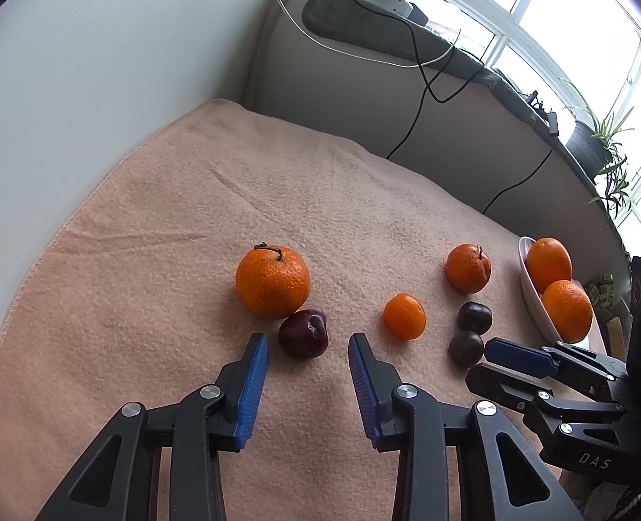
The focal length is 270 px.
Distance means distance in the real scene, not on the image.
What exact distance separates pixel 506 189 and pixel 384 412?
54.3 cm

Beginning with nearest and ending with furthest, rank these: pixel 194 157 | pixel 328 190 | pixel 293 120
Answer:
pixel 194 157 → pixel 328 190 → pixel 293 120

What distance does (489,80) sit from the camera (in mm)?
295

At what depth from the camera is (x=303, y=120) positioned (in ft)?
1.33

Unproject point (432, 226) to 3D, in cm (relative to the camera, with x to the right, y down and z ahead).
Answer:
(10.8, -3.4, 24.5)

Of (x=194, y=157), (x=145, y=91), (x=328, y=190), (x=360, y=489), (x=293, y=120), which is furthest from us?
(x=293, y=120)

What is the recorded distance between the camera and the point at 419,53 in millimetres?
297

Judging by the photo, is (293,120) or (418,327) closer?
(418,327)

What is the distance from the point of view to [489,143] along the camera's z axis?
0.38m

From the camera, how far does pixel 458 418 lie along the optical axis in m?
0.06

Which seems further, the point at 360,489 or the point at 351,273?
the point at 351,273

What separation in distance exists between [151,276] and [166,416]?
80 millimetres

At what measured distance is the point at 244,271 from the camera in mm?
119

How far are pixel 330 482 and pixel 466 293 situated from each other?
0.18m

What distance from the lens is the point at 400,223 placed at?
229mm

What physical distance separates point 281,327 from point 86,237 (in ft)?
0.40

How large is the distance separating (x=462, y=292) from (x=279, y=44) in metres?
0.41

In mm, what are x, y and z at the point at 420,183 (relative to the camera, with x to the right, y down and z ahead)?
(118, -90, 295)

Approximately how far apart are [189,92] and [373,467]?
322mm

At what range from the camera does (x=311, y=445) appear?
0.10m

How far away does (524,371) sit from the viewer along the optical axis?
0.444 ft

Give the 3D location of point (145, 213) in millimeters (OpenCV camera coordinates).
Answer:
(-106, -30, 139)

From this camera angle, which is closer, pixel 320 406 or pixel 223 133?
pixel 320 406
